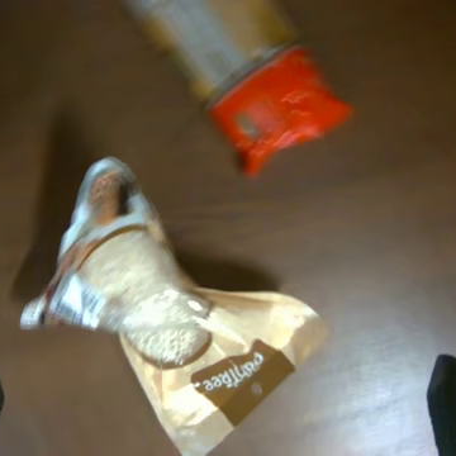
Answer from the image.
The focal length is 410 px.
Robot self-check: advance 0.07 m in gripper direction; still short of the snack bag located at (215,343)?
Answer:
yes
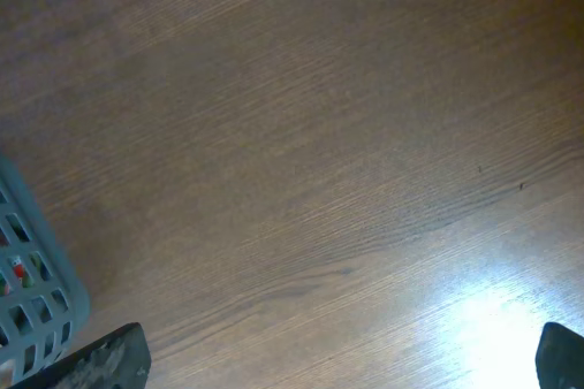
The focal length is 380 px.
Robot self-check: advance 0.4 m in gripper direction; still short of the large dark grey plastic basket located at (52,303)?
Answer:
no
